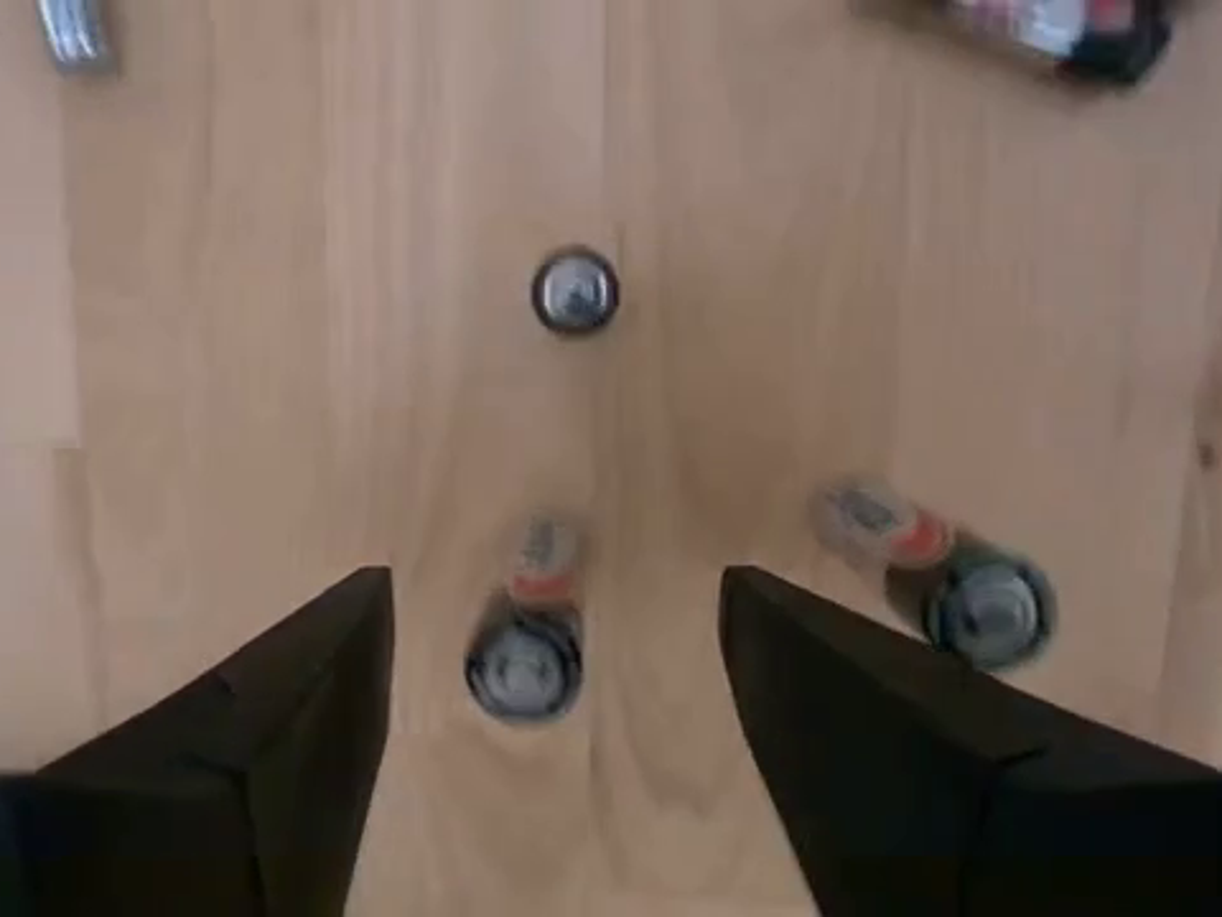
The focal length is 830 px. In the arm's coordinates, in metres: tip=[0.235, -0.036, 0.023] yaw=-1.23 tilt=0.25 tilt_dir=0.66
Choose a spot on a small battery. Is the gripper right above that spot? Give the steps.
Small battery: pixel (1098, 39)
Going straight down, the gripper lands at: (565, 556)
Error right in the picture ≈ 0.074 m
Error up in the picture ≈ 0.078 m
Picture right, in the arm's axes = (cos(yaw), sin(yaw)) = (cos(-1.23), sin(-1.23)) = (0.334, -0.942)
Picture up, in the arm's axes = (-sin(yaw), cos(yaw)) = (0.942, 0.334)
Move = error right * picture right + error up * picture up = 0.074 * (0.334, -0.942) + 0.078 * (0.942, 0.334) = (0.098, -0.044) m
New position = tip + move = (0.235, -0.036) + (0.098, -0.044) = (0.333, -0.080) m
Length of the move = sqrt(0.098^2 + (-0.044)^2) = 0.107 m
Lined up (within 0.02 m)? 0.107 >= 0.02, so no
